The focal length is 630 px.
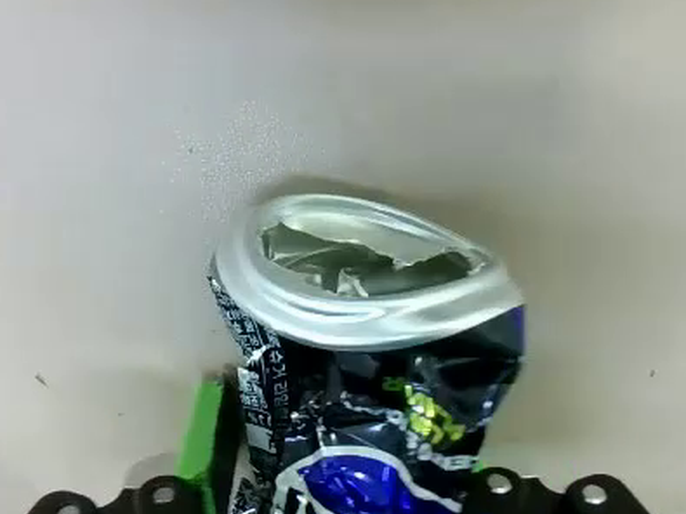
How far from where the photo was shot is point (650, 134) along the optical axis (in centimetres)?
14.3

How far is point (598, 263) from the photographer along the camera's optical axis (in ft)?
0.497

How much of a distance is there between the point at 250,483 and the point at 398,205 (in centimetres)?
7.1

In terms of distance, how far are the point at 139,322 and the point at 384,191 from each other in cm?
6.9

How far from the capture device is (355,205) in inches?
5.32

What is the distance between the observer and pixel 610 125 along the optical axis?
14.2cm

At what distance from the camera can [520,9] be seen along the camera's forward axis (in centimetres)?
13.4

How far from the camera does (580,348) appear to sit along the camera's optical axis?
15.8 centimetres

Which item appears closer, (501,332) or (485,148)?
(501,332)

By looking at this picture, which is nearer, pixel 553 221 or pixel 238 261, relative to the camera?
pixel 238 261

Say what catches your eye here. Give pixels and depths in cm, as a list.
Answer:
- crushed dark can [356,429]: 11.6 cm

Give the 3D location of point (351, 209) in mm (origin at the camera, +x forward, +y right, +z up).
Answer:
(134, 2, 10)

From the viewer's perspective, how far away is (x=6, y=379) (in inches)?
6.22

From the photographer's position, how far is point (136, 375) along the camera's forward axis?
15.8cm

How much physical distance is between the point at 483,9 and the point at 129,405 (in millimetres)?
135

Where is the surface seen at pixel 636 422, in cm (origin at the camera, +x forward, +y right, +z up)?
(16.5, 8.6, -4.8)

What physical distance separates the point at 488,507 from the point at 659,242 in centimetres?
8.8

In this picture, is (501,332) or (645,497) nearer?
(501,332)
